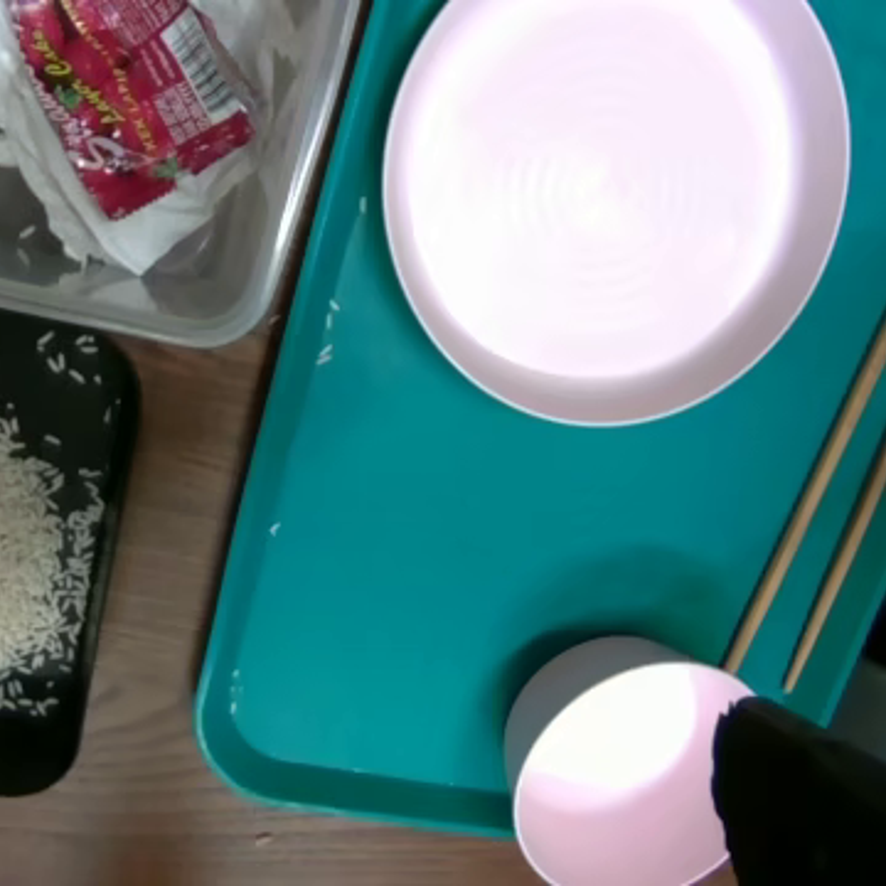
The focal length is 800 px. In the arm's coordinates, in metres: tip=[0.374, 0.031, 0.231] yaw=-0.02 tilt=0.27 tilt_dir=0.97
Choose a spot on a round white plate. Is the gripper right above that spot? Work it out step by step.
Round white plate: at (616, 151)
Spot straight below the gripper: (244, 398)
Error right in the picture ≈ 0.148 m
Error up in the picture ≈ 0.099 m
Picture right, in the arm's axes = (cos(yaw), sin(yaw)) = (cos(-0.02), sin(-0.02)) = (1.000, -0.020)
Picture up, in the arm's axes = (-sin(yaw), cos(yaw)) = (0.020, 1.000)
Move = error right × picture right + error up × picture up = 0.148 × (1.000, -0.020) + 0.099 × (0.020, 1.000) = (0.150, 0.096) m
Goal = tip + move = (0.374, 0.031) + (0.150, 0.096) = (0.524, 0.127) m
Length of the move = √(0.150² + 0.096²) = 0.178 m
Lined up (within 0.02 m)? 0.178 ≥ 0.02, so no
